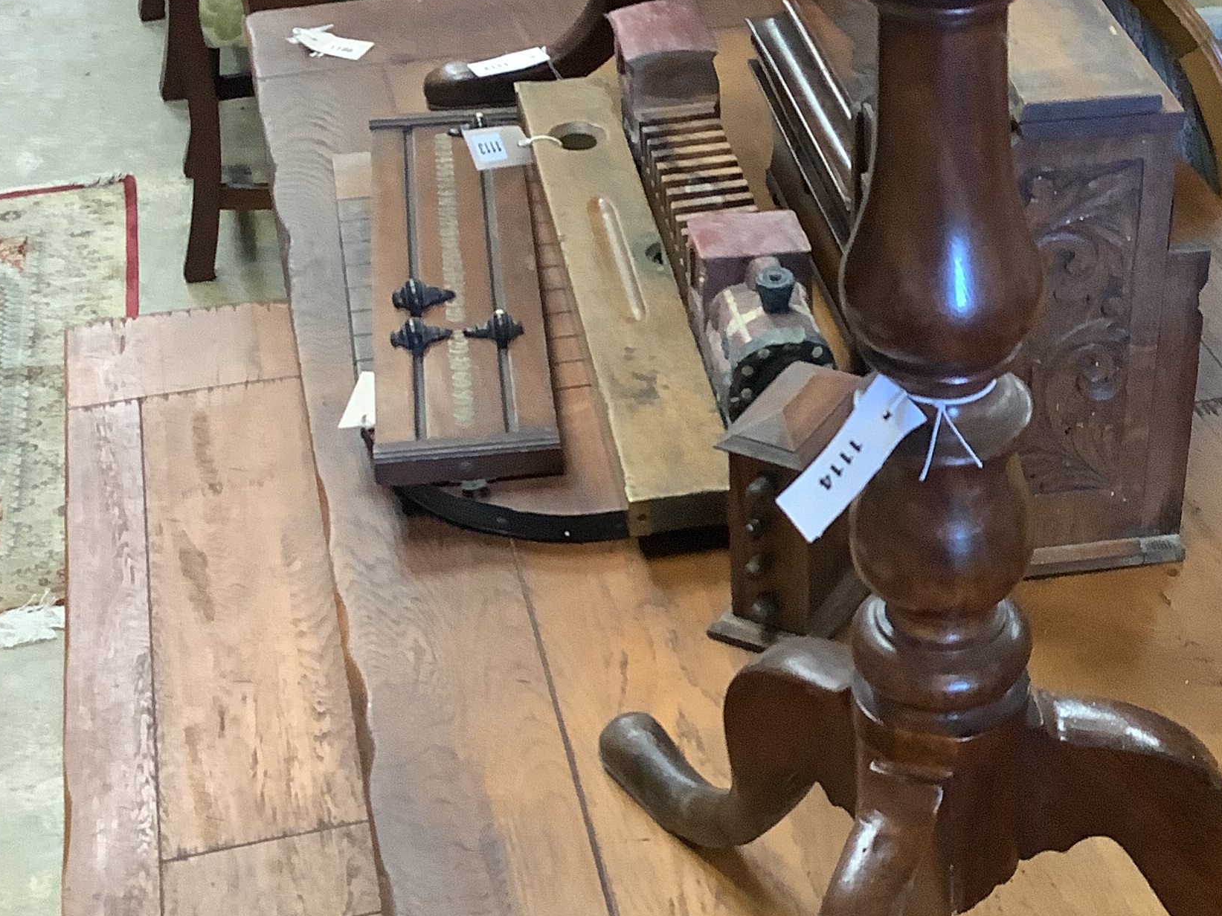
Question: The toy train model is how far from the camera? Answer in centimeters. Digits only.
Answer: 177

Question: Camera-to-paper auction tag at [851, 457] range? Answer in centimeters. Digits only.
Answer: 122

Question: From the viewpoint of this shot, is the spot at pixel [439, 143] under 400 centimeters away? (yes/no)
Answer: Yes.

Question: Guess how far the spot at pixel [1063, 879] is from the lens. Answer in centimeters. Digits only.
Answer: 152

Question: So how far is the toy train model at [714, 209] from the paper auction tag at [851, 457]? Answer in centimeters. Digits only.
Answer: 58

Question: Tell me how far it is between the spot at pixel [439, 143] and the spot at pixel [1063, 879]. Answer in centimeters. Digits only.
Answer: 74

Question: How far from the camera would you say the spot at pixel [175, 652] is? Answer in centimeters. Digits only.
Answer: 180

